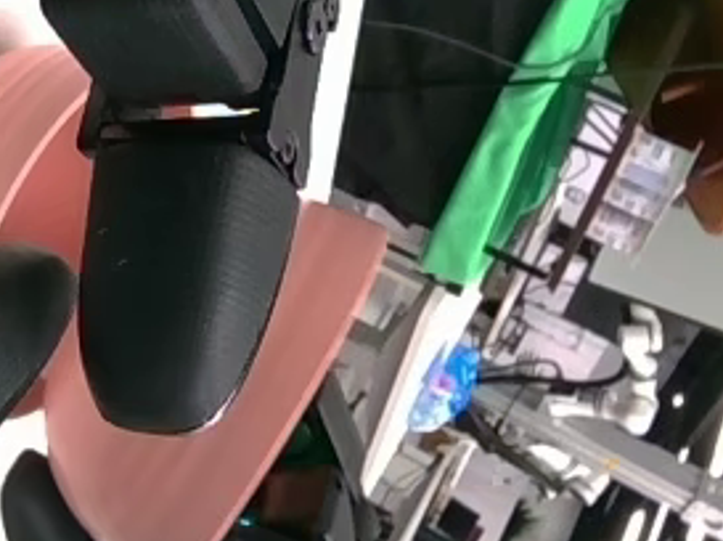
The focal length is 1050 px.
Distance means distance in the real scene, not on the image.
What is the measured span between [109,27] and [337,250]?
163 millimetres

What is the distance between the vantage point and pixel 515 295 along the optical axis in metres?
3.598

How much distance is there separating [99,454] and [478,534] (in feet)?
13.953

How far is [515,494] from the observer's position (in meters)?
4.356

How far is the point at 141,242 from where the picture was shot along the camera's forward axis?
0.120m

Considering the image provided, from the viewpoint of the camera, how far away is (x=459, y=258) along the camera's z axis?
1232mm

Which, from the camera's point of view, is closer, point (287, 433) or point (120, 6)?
point (120, 6)

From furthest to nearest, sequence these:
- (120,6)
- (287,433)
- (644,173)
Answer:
(644,173)
(287,433)
(120,6)

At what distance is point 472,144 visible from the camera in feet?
3.659

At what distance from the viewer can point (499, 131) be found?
1087mm

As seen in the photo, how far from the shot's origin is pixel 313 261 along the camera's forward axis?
0.271 meters

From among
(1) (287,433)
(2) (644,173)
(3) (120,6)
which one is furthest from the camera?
(2) (644,173)

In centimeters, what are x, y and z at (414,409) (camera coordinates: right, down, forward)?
(7.4, 20.7, 163.4)

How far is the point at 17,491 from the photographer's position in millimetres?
268

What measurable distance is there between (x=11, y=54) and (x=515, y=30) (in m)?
0.744

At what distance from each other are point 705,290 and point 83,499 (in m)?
1.482

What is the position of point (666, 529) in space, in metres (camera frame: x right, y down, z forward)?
(1.225, 1.051, 4.650)

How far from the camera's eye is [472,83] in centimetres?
105.7

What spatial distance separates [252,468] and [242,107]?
0.449 ft

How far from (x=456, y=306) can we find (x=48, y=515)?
4.161 ft

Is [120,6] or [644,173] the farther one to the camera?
[644,173]

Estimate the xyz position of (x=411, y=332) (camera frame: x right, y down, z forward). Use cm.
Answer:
(6.3, 8.2, 145.0)

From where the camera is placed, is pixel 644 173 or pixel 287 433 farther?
pixel 644 173
